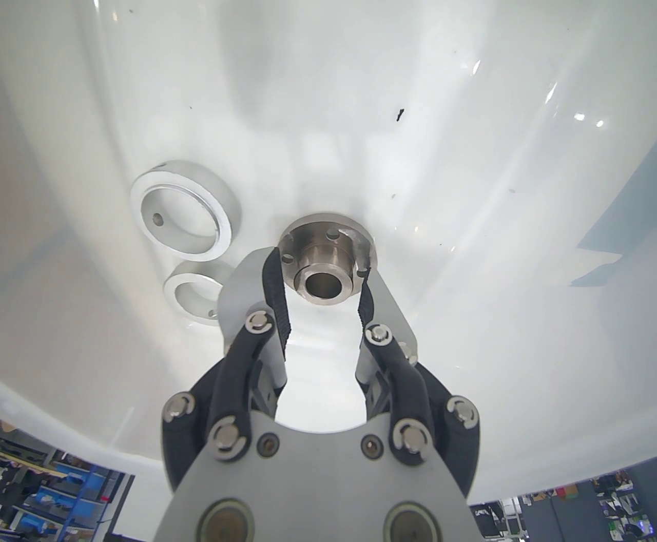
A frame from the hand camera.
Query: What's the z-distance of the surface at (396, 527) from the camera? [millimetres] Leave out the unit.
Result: 46
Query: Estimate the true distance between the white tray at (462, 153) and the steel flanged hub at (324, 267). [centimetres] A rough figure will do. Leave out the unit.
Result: 8
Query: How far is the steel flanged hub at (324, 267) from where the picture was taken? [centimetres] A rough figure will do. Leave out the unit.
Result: 12
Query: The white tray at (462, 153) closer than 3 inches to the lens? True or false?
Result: false
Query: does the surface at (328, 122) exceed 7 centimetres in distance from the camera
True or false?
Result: true
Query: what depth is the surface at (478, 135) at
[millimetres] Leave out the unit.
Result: 95
